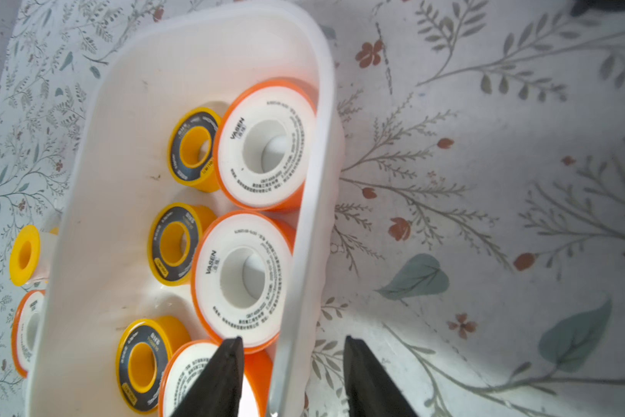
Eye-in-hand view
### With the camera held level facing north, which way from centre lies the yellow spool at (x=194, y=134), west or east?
west

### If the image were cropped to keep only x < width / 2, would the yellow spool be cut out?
no

